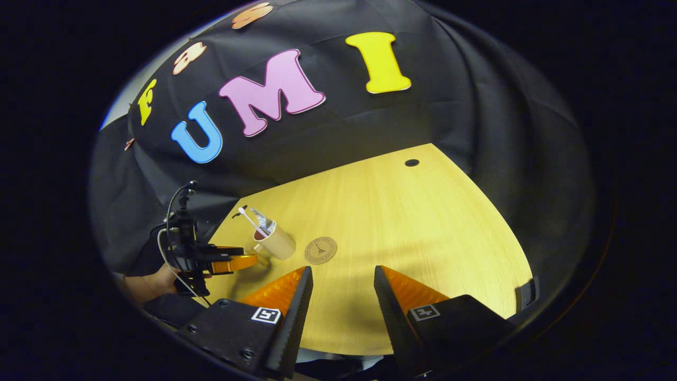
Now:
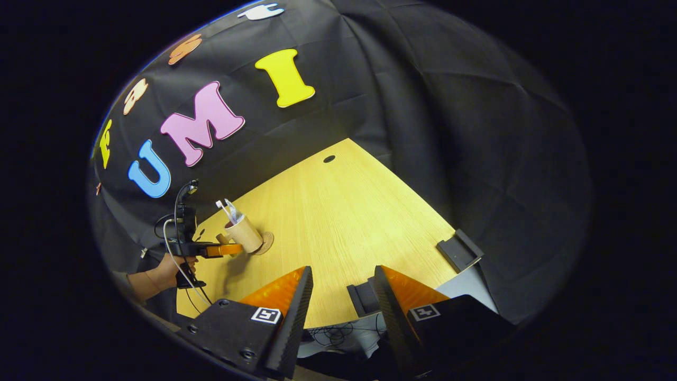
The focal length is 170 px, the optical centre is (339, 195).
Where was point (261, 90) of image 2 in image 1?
[349, 69]
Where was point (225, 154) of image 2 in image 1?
[293, 130]
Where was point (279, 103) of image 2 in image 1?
[369, 88]
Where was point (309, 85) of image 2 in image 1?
[405, 76]
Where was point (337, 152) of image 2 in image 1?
[421, 157]
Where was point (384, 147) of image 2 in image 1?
[466, 163]
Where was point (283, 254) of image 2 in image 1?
[348, 265]
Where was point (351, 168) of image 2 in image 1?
[438, 179]
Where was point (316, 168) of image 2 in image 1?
[395, 170]
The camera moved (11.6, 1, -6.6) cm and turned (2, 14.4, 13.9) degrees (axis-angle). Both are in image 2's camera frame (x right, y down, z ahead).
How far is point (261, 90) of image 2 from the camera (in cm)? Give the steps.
In image 1: (349, 69)
Lens distortion: too large to triangulate
Depth by eye ≈ 48.5 cm
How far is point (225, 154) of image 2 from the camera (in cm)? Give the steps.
In image 1: (293, 130)
Lens distortion: too large to triangulate
Depth by eye ≈ 61.7 cm
